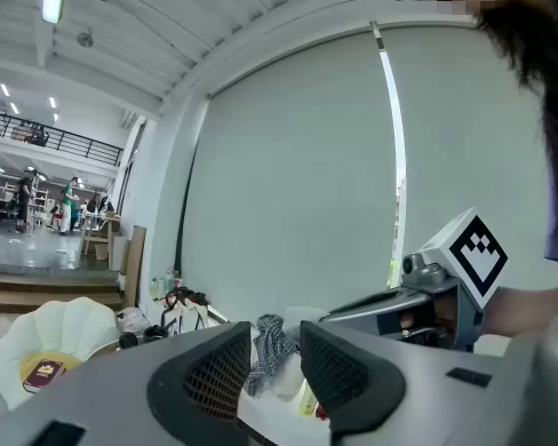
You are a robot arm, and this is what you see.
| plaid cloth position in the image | (270, 343) |
